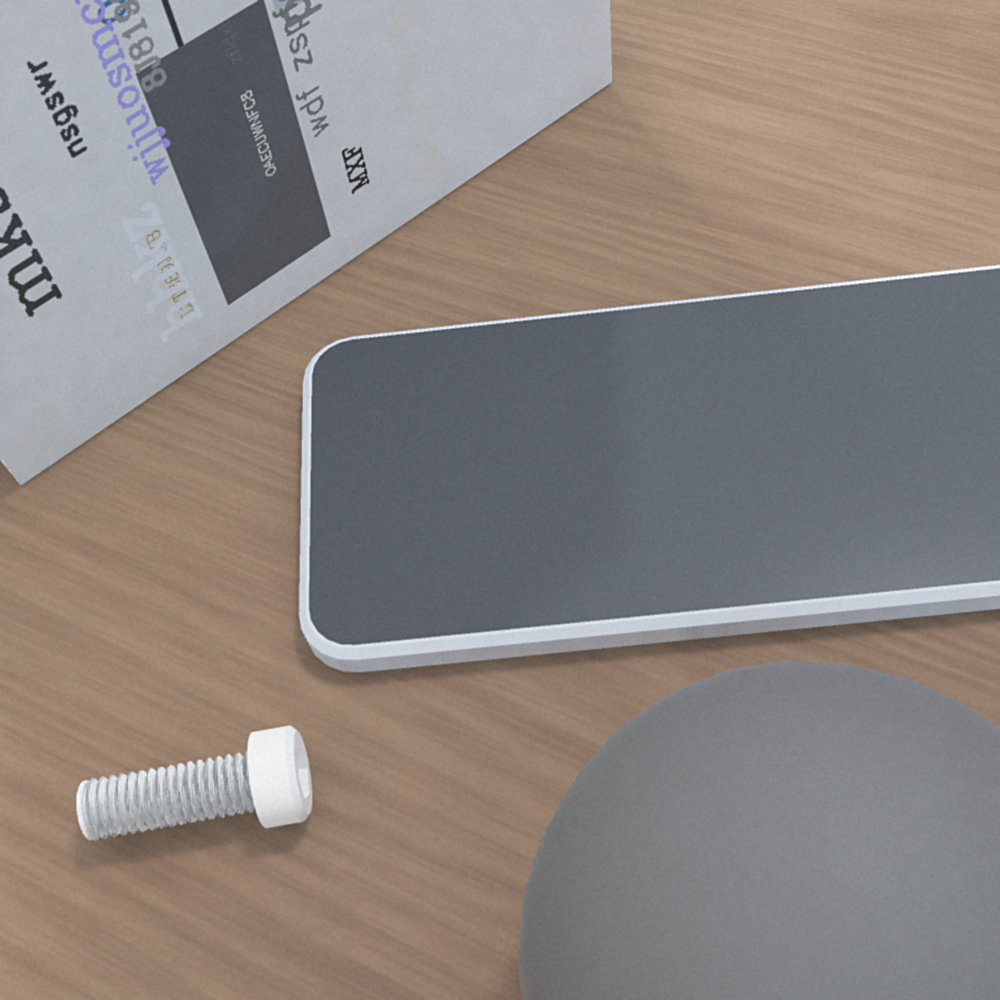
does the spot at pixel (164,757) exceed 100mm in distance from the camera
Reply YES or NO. YES
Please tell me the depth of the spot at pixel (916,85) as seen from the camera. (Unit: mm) It's roughly 303mm from the lens.
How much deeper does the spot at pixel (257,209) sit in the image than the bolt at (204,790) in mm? by 44mm
